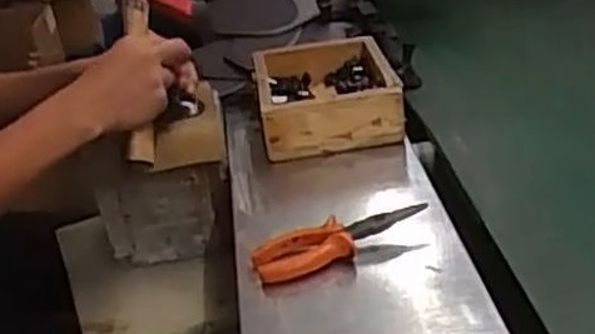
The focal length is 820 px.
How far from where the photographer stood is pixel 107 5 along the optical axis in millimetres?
1903

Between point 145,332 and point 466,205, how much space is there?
1.174ft

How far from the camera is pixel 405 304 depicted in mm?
643

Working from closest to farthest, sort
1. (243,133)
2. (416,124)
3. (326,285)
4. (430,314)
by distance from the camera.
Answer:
(430,314) → (326,285) → (416,124) → (243,133)

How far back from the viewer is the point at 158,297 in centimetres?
92.2

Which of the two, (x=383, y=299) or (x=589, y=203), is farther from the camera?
(x=589, y=203)

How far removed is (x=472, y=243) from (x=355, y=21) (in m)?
0.47

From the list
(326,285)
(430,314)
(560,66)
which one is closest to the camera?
(430,314)

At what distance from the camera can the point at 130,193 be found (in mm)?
911

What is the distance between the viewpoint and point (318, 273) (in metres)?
0.69

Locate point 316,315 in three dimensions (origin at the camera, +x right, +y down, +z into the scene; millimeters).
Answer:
(15, 120, 649)

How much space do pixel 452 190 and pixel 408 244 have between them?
14.3 centimetres

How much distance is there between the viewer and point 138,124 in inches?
33.59

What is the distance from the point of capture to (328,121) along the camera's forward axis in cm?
86.8

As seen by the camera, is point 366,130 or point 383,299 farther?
point 366,130

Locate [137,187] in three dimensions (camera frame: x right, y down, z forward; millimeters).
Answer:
(-175, 23, 904)

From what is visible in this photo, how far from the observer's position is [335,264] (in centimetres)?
69.5

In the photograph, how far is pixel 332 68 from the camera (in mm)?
1047

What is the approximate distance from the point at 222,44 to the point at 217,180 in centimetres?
28.2

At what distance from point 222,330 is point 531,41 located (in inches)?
28.13

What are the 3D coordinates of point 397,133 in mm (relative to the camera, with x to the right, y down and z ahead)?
(109, -36, 881)

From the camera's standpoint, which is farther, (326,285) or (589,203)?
(589,203)

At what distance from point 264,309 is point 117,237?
1.098 feet
